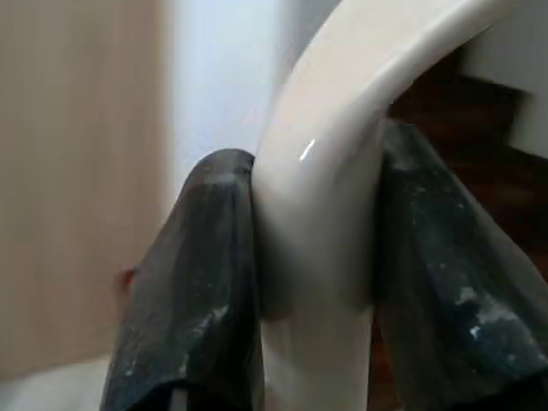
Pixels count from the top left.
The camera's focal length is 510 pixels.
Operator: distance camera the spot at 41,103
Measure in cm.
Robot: about 86.0 centimetres
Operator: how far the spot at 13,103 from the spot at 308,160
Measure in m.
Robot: about 0.914 metres
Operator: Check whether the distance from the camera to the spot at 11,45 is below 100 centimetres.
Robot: yes
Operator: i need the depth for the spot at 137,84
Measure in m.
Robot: about 0.918 metres
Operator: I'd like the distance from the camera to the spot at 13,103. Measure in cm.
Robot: about 84.2 centimetres
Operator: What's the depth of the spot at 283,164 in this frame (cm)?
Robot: about 7.0 centimetres
